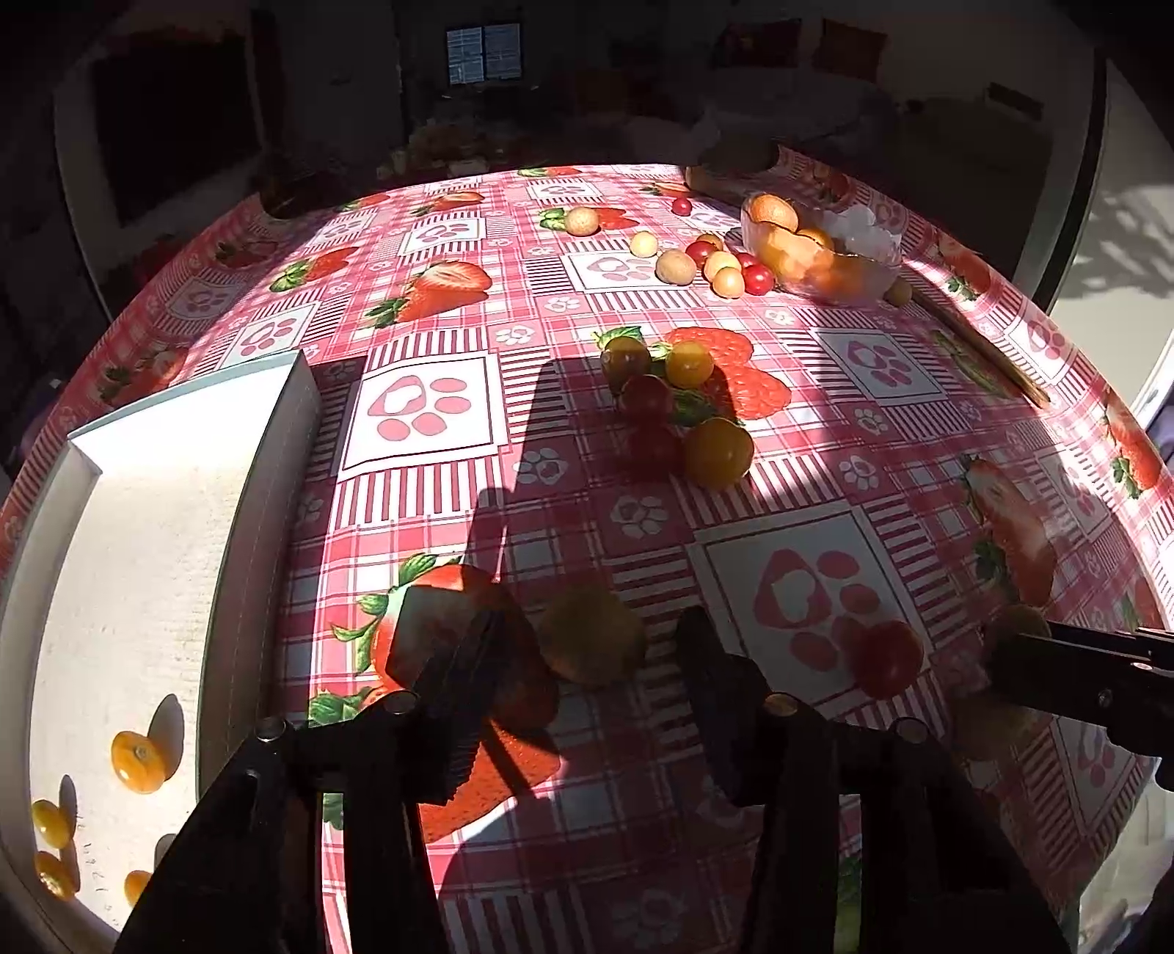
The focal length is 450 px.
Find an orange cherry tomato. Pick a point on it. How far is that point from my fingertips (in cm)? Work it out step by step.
Where the fingertips would meet: at (590, 619), depth ≈ 13.1 cm
Orange cherry tomato: at (719, 448), depth ≈ 14.3 cm
Forward = object depth - fingertip depth = 14.3 - 13.1 = 1.2 cm
Right of the fingertips ≈ 4.2 cm
Down from the fingertips ≈ -5.2 cm
Distance = √(forward² + right² + down²) = √(1.2² + 4.2² + (-5.2)²) = 6.8 cm
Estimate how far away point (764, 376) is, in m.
0.201
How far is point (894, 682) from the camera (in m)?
0.100
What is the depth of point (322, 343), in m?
0.222
